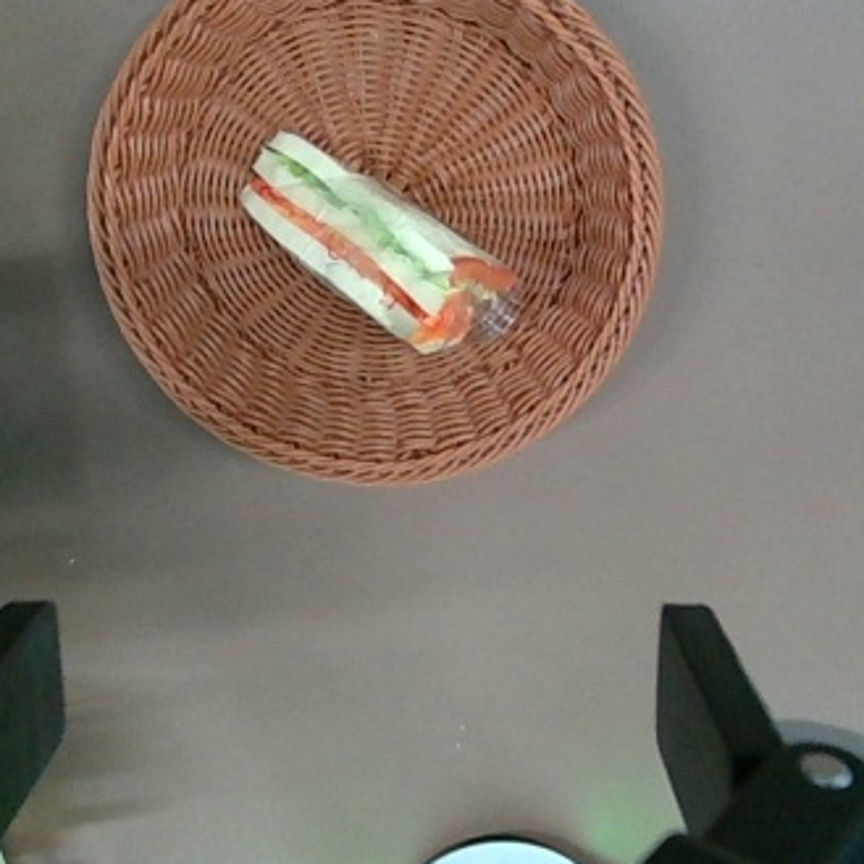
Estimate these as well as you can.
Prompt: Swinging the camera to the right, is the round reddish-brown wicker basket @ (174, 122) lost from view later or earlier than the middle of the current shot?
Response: earlier

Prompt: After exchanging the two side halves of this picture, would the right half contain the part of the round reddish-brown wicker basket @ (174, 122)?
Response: yes

